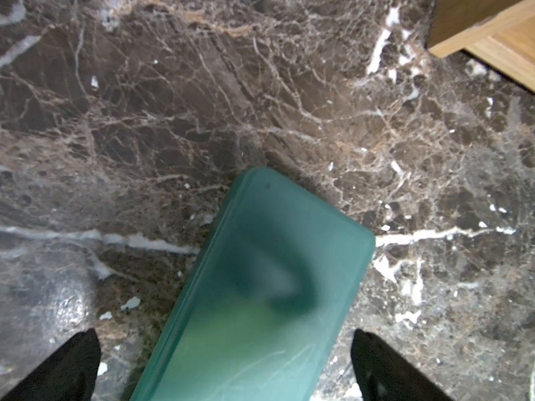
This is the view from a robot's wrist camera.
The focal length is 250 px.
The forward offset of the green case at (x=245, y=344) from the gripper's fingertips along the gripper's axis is 0.2 inches.
